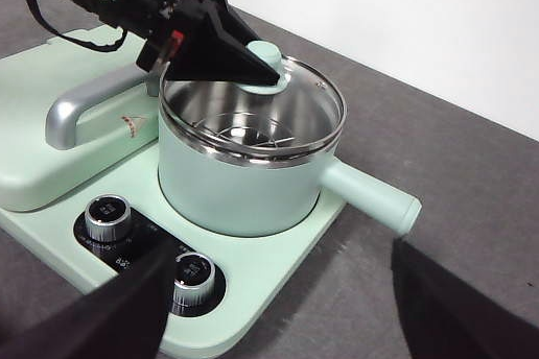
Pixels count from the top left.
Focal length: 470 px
How big is the sideways gap from the hand to the small steamer at (238, 182), and which way (cm)? 3.4 to the left
How far past the fingertips, in the pointing direction, is the small steamer at (238, 182) (cm)? Leave out the unit. 21.4
